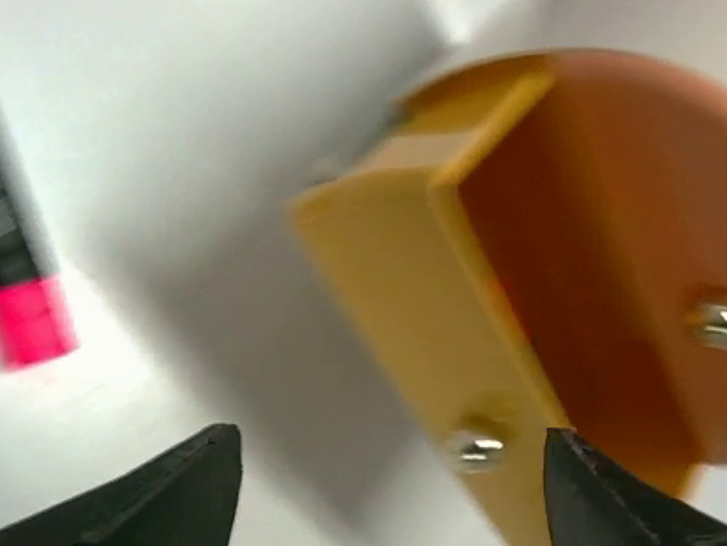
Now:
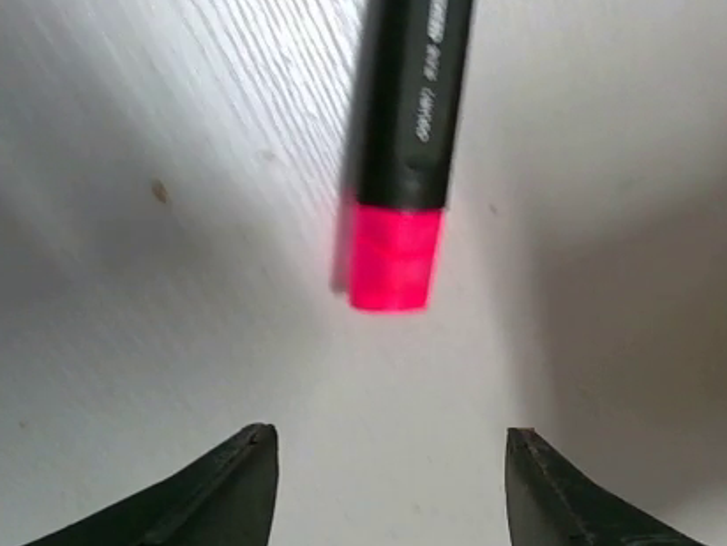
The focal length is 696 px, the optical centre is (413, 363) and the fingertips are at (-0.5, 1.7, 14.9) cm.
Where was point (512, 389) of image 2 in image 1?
[192, 395]
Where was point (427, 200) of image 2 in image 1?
[28, 275]
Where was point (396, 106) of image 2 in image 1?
out of view
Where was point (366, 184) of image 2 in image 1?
out of view
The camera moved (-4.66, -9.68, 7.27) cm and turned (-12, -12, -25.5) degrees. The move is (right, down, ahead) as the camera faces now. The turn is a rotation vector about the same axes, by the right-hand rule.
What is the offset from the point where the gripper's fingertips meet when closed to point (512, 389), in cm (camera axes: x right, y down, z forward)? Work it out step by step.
In image 1: (192, 395)
Lens distortion: small
With the camera's turn undone = (192, 395) rotated by (12, 12, 25.5) degrees = (376, 189)
Shift in y = 189 - 389 = -200 px
Pixels from centre = 189 - 363 = -174 px
Depth = (focal length * move down - pixels from centre * move ahead) / shift = (696 * (-9.68) - (-174) * 7.27) / (-200) = (-6737.28 - (-1264.98)) / (-200) = -5472.3 / (-200) = 27.4 cm
Right of the camera = (x - centre x) * depth / focal length = (512 - 413) * 27.4 / 696 = 3.9 cm
Down from the camera = (y - centre y) * depth / focal length = (389 - 363) * 27.4 / 696 = 1.0 cm
Offset = (right, down, depth) - fingertips = (3.9, 1.0, 27.4) - (-0.5, 1.7, 14.9) = (4.4, -0.7, 12.5) cm
Between the fingers? no
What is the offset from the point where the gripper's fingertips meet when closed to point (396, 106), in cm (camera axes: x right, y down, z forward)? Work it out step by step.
In image 1: out of view, so can't triangulate
Estimated depth: about 18.3 cm
Right of the camera = (x - centre x) * depth / focal length = (396 - 413) * 18.3 / 696 = -0.4 cm
Down from the camera = (y - centre y) * depth / focal length = (106 - 363) * 18.3 / 696 = -6.8 cm
Offset = (right, down, depth) - fingertips = (-0.4, -6.8, 18.3) - (-0.5, 1.7, 14.9) = (0.1, -8.5, 3.4) cm
Between the fingers? no
